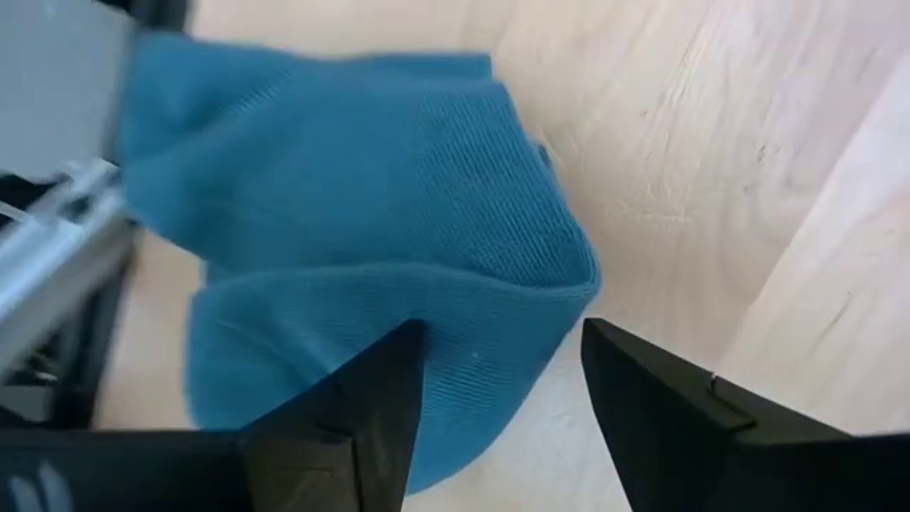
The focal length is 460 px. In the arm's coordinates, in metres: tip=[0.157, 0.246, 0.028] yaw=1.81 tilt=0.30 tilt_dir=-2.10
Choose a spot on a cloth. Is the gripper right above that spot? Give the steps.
Cloth: at (346, 177)
Where the gripper would land: (500, 335)
Offset right in the picture ≈ -0.039 m
Offset up in the picture ≈ 0.037 m
Picture right, in the arm's axes = (cos(yaw), sin(yaw)) = (cos(1.81), sin(1.81)) = (-0.237, 0.972)
Picture up, in the arm's axes = (-sin(yaw), cos(yaw)) = (-0.972, -0.237)
Move = offset right × picture right + offset up × picture up = -0.039 × (-0.237, 0.972) + 0.037 × (-0.972, -0.237) = (-0.027, -0.047) m
Goal = tip + move = (0.157, 0.246) + (-0.027, -0.047) = (0.130, 0.199) m
Length of the move = √((-0.027)² + (-0.047)²) = 0.054 m
Lined up (within 0.02 m)? 0.054 ≥ 0.02, so no
